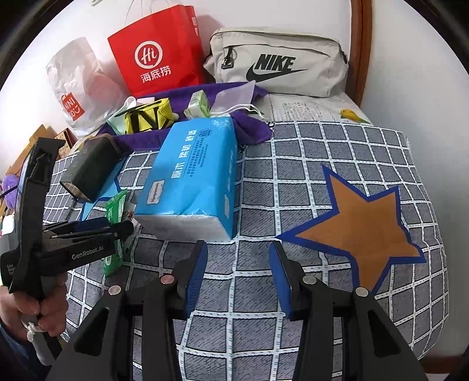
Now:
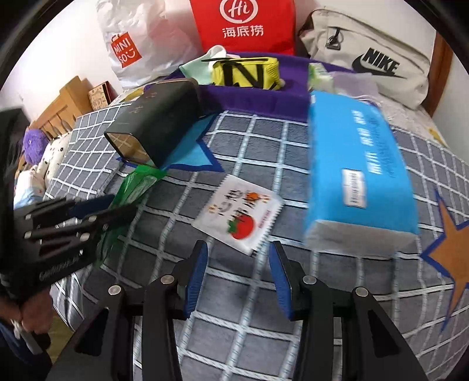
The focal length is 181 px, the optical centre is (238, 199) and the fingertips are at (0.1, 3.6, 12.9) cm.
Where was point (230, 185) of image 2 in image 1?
[124, 208]
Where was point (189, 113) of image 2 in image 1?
[110, 159]
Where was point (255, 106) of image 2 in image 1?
[149, 144]
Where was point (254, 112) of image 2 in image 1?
[150, 148]
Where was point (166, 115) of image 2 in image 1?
[92, 165]
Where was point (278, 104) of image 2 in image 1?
[160, 139]
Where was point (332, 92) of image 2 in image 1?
[202, 115]
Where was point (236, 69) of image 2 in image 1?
[140, 115]
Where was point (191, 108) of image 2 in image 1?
[110, 156]
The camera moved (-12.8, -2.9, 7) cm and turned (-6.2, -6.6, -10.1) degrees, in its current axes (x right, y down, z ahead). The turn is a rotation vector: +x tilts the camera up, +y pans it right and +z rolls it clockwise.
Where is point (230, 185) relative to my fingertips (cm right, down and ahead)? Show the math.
In image 1: (124, 208)
Lens distortion: too large to triangulate
Depth ≈ 17.5 cm
Right of the camera = (x - centre x) * depth / focal length = (230 - 238) * 17.5 / 181 = -0.8 cm
Down from the camera = (y - centre y) * depth / focal length = (185 - 199) * 17.5 / 181 = -1.4 cm
From the fingertips = (right, down, depth) - fingertips = (-0.8, -1.4, 17.5) - (0.1, 3.6, 12.9) = (-0.9, -5.0, 4.6) cm
Would closing now pinch that exact spot? no
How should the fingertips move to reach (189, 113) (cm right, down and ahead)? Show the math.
In image 1: (110, 159)
Lens distortion: too large to triangulate
Depth ≈ 21.3 cm
Right of the camera ≈ -6.5 cm
Down from the camera ≈ -11.3 cm
From the fingertips = (right, down, depth) - fingertips = (-6.5, -11.3, 21.3) - (0.1, 3.6, 12.9) = (-6.6, -14.9, 8.4) cm
Would closing now pinch that exact spot? no
